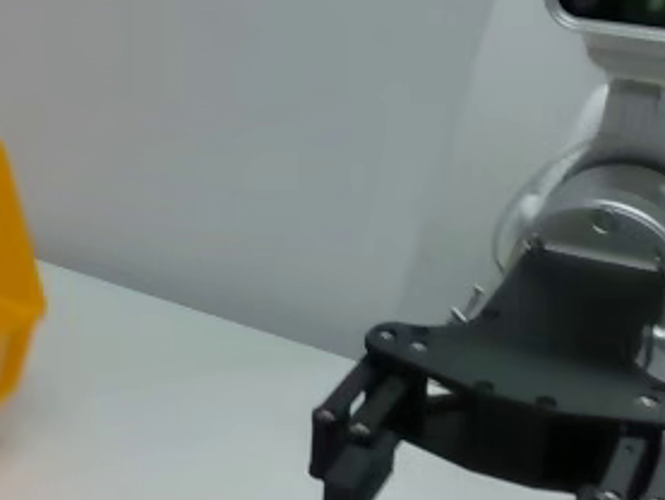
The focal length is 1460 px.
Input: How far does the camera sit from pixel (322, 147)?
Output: I'd say 85.6 centimeters.
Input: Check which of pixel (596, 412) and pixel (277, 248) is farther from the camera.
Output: Probably pixel (277, 248).
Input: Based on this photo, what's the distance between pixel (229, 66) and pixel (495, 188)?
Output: Roughly 128.2 centimeters in a straight line.
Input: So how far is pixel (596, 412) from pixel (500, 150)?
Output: About 173.6 centimeters.
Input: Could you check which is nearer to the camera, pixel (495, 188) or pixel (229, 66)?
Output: Pixel (229, 66) is nearer.
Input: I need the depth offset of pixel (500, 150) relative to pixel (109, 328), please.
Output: 130.8 centimeters.
